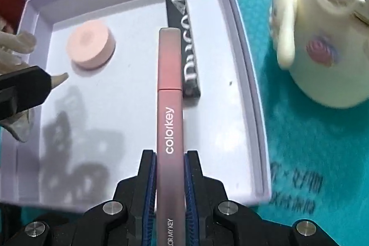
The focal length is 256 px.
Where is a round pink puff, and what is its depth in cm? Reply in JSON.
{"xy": [90, 46], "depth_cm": 24.5}
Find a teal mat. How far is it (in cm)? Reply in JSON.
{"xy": [361, 180], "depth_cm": 16.7}
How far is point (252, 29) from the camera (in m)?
0.238
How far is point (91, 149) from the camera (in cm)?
23.2
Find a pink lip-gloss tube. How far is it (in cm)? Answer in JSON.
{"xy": [170, 97], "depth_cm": 12.8}
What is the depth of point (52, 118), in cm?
25.3
